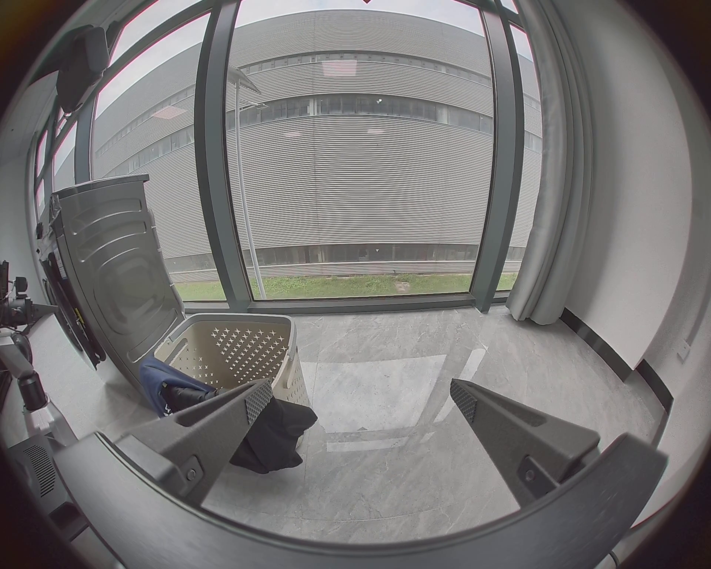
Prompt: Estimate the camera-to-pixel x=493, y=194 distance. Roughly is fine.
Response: 88 centimeters.

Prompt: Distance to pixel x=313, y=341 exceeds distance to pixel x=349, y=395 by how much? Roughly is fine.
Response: 26 centimeters.

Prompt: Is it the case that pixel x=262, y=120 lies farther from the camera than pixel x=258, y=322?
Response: Yes.

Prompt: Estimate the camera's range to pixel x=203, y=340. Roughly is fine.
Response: 51 centimeters.

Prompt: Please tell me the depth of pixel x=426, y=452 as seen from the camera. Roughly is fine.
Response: 44 centimeters.

